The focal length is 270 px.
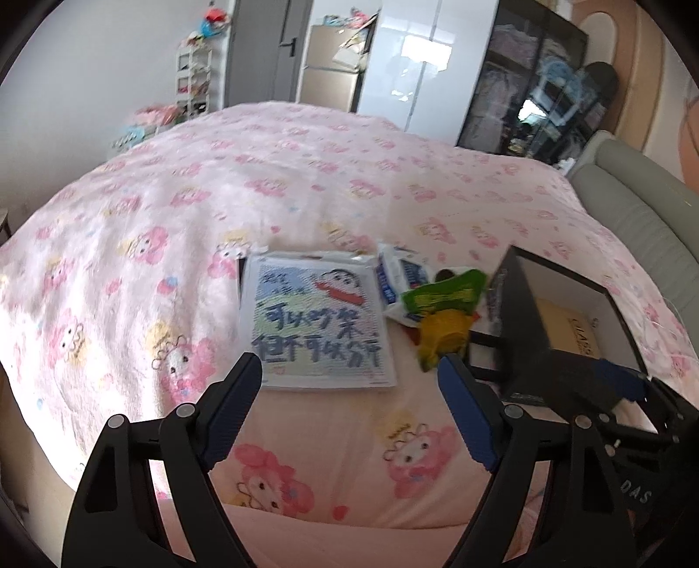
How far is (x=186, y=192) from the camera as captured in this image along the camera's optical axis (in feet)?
1.481

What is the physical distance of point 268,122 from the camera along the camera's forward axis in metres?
0.872

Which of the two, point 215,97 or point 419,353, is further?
point 215,97

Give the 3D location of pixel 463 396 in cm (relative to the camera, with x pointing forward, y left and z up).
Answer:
(8.7, -4.3, -4.1)

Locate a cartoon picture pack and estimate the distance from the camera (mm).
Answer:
[317, 326], 292 mm

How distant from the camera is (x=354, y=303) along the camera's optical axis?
0.323 metres

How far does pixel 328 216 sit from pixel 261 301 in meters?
0.253

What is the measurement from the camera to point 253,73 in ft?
6.326

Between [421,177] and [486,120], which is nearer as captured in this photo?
[421,177]

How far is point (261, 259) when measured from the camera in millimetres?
331

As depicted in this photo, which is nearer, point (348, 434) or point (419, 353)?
point (348, 434)

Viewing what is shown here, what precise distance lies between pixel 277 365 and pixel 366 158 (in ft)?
2.245

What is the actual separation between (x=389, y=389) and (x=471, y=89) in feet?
6.711

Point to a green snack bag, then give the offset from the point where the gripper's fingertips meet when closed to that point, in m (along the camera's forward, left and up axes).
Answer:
(444,295), offset (0.182, -0.117, 0.022)

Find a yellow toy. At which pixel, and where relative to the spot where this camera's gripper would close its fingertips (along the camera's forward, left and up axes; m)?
(444, 334), offset (0.172, -0.114, -0.024)

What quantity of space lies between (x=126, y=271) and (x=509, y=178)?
129.5 cm

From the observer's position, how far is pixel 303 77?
5.310ft

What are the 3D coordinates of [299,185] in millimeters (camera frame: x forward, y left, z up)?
(546, 105, 215)

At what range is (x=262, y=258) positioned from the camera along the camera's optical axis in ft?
1.087

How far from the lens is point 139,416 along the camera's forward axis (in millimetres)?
178
